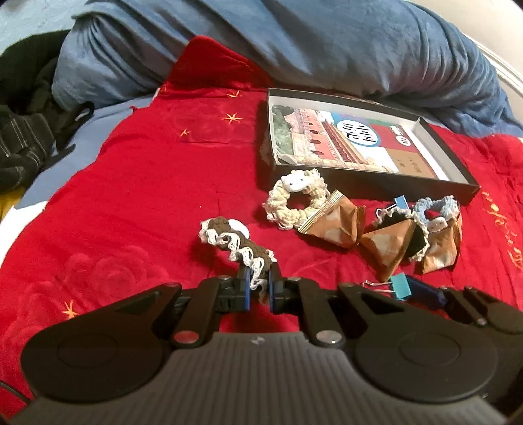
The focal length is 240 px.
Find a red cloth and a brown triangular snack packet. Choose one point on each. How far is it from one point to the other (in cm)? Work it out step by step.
Red cloth: at (117, 232), depth ≈ 19.3 cm
Brown triangular snack packet: at (338, 222), depth ≈ 20.1 cm
Difference across the image ≈ 19.7 cm
Depth difference = 20.1 - 19.3 = 0.8 cm
Straight-line distance = √(difference across the image² + depth difference²) = √(19.7² + 0.8²) = 19.7 cm
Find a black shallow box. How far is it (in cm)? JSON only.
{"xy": [355, 183], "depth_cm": 24.7}
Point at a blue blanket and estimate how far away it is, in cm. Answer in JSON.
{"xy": [395, 49], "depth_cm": 34.8}
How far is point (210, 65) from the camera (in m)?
0.373
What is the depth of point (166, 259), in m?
0.186
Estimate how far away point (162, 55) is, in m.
0.351
